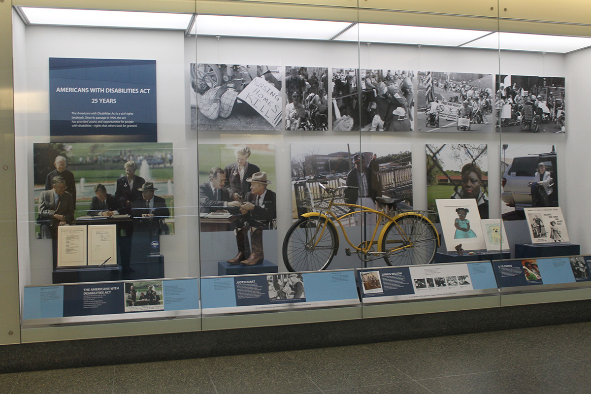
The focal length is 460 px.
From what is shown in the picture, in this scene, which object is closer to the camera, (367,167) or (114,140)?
(114,140)

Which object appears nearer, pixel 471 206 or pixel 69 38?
pixel 69 38

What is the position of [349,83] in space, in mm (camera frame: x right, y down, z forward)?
(457, -953, 3850)

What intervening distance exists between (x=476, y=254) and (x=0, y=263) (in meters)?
3.76

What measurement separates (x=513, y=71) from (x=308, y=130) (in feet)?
6.59

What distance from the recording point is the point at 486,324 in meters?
4.03

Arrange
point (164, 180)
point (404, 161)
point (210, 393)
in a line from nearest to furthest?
point (210, 393) < point (164, 180) < point (404, 161)

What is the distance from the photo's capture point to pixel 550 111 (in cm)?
438

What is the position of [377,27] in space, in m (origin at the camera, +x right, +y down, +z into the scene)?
(0.67, -1.39, 3.75)

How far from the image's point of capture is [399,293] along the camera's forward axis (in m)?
3.76

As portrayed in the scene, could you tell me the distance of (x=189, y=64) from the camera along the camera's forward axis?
11.4 feet

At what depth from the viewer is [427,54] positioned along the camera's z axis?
4086mm

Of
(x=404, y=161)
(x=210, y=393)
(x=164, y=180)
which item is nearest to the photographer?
(x=210, y=393)

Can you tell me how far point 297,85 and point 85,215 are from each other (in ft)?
6.30

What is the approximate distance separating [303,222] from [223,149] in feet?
3.04

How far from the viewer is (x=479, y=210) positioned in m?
4.25

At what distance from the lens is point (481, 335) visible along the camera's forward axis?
392 centimetres

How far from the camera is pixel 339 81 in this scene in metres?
3.84

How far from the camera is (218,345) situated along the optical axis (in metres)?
3.52

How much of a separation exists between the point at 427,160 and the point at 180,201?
224 cm

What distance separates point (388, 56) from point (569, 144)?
6.64ft

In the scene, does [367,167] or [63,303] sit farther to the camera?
[367,167]

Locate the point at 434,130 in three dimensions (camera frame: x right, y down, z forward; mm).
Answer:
(1272, -606, 4195)
